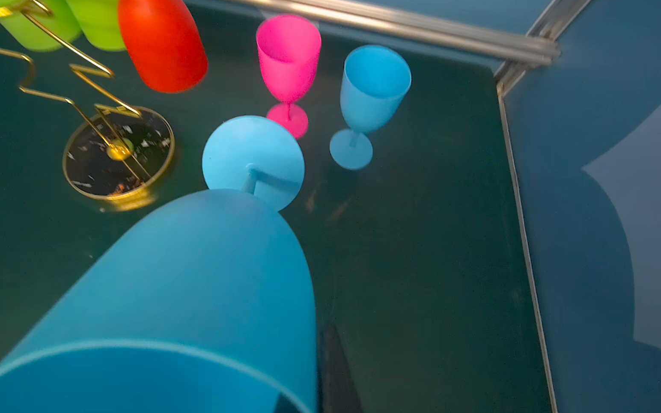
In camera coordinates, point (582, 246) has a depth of 44.3 centimetres.
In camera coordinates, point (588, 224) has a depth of 43.7 centimetres.
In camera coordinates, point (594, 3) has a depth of 44.8 centimetres.
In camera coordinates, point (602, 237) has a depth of 41.8 centimetres.
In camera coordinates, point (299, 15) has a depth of 53.0 centimetres.
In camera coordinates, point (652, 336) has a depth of 36.0 centimetres.
